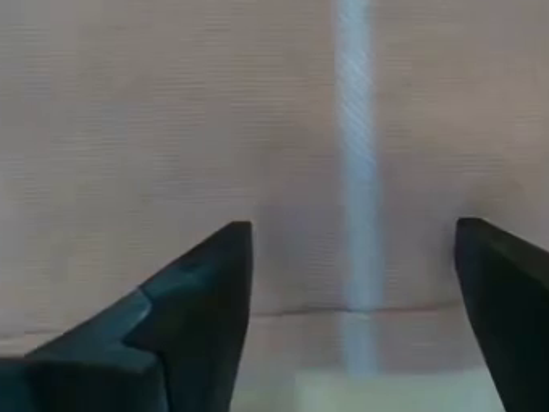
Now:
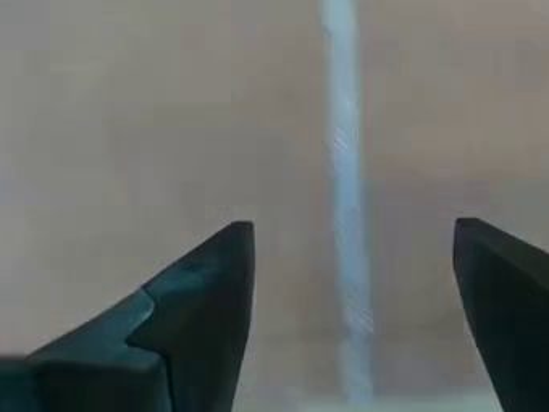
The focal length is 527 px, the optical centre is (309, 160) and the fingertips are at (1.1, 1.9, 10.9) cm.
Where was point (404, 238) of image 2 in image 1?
[416, 211]
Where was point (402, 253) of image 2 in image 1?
[413, 226]
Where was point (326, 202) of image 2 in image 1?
[335, 175]
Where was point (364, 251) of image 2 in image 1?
[373, 225]
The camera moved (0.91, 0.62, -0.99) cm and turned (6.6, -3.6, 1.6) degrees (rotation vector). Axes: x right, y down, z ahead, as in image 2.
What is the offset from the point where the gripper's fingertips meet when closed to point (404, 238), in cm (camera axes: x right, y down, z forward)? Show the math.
Match in image 1: (416, 211)
Lens distortion: small
Corrected for the turn = (416, 211) rotated by (-6.6, 3.6, -1.6) degrees = (456, 271)
Shift in x = 456 - 404 = 52 px
Pixels from centre = 456 - 309 = 147 px
Depth = (focal length · move right - pixels from centre · move ahead) / shift = (527 · 0.91 - 147 · (-0.99)) / 52 = (479.57 - (-145.53)) / 52 = 625.1 / 52 = 12.0 cm
Right of the camera = (x - centre x) · depth / focal length = (404 - 309) · 12.0 / 527 = 2.2 cm
Down from the camera = (y - centre y) · depth / focal length = (238 - 160) · 12.0 / 527 = 1.8 cm
From the fingertips = (right, down, depth) - fingertips = (2.2, 1.8, 12.0) - (1.1, 1.9, 10.9) = (1.1, -0.1, 1.1) cm
Between the fingers? maybe
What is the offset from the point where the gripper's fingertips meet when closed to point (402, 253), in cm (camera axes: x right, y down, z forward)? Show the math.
Match in image 1: (413, 226)
Lens distortion: small
Corrected for the turn = (413, 226) rotated by (-6.6, 3.6, -1.6) degrees = (453, 287)
Shift in x = 453 - 402 = 51 px
Pixels from centre = 453 - 309 = 144 px
Depth = (focal length · move right - pixels from centre · move ahead) / shift = (527 · 0.91 - 144 · (-0.99)) / 51 = (479.57 - (-142.56)) / 51 = 622.13 / 51 = 12.2 cm
Right of the camera = (x - centre x) · depth / focal length = (402 - 309) · 12.2 / 527 = 2.2 cm
Down from the camera = (y - centre y) · depth / focal length = (253 - 160) · 12.2 / 527 = 2.2 cm
From the fingertips = (right, down, depth) - fingertips = (2.2, 2.2, 12.2) - (1.1, 1.9, 10.9) = (1.1, 0.3, 1.3) cm
Between the fingers? maybe
